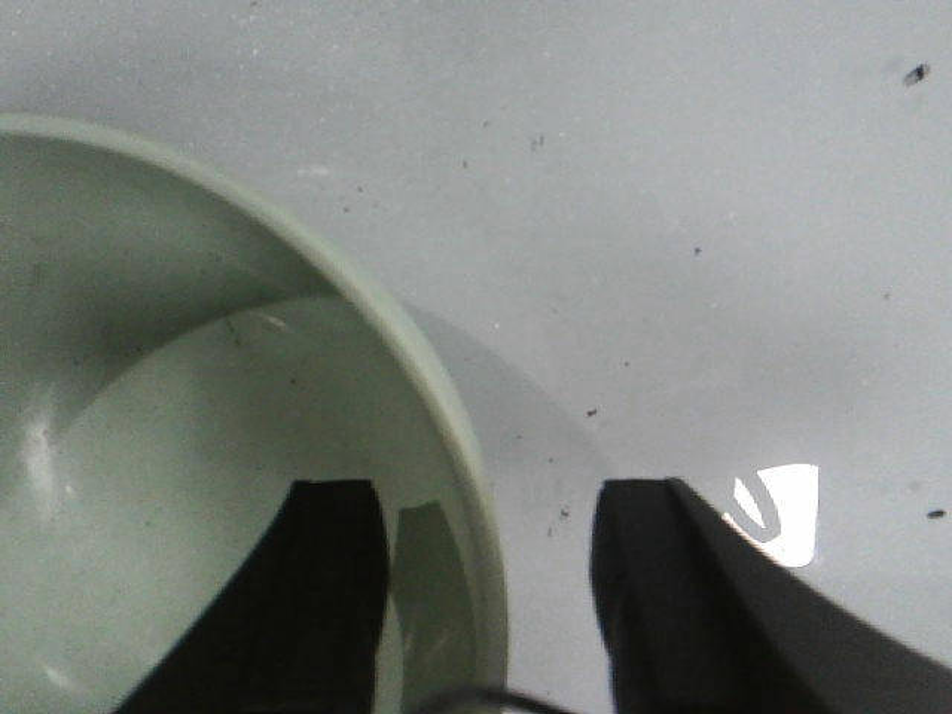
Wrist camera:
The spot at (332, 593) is 3 inches above the work surface.
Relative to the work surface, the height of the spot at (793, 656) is 3 inches.
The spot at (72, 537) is 0 inches above the work surface.
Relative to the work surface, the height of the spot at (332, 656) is 3 inches.
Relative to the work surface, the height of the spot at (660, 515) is 2 inches.
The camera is 6 inches above the work surface.
